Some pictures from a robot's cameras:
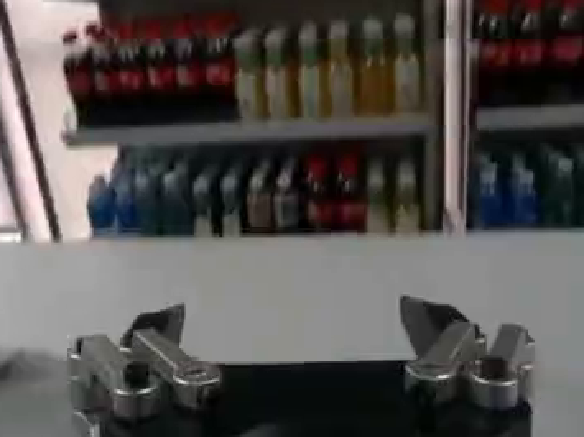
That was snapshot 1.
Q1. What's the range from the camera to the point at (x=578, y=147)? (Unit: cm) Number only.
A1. 118.3

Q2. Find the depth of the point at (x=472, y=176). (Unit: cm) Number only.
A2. 114.8

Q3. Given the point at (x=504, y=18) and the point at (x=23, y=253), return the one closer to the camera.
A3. point at (x=23, y=253)

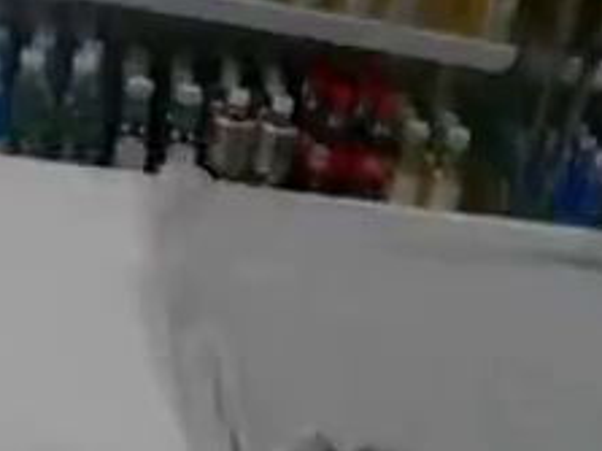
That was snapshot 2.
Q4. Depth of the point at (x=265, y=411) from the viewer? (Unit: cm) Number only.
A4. 37.1

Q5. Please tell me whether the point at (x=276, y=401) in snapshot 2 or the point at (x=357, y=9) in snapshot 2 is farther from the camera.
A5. point at (x=357, y=9) in snapshot 2

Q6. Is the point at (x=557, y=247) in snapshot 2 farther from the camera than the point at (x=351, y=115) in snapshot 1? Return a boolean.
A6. false

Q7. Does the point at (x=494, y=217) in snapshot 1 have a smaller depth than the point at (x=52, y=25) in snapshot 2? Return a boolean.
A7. true

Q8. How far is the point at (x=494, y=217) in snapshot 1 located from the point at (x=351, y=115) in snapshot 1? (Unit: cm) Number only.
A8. 37.8

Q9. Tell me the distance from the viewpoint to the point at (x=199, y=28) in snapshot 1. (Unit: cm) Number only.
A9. 117.2

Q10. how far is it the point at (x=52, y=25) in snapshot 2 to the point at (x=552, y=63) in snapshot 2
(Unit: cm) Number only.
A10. 74.9

